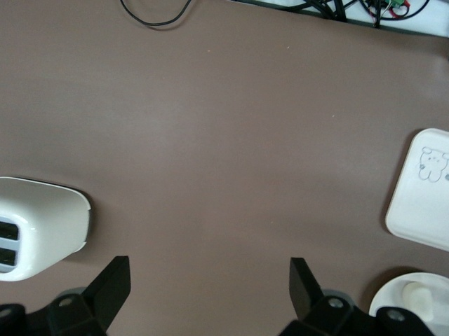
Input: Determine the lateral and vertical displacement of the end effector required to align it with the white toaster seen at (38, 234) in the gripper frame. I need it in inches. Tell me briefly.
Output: Go 11.1 inches left and 2.3 inches down.
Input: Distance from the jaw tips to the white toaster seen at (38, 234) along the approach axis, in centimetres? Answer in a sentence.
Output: The along-axis distance from the fingertips to the white toaster seen at (38, 234) works out to 25.0 centimetres.
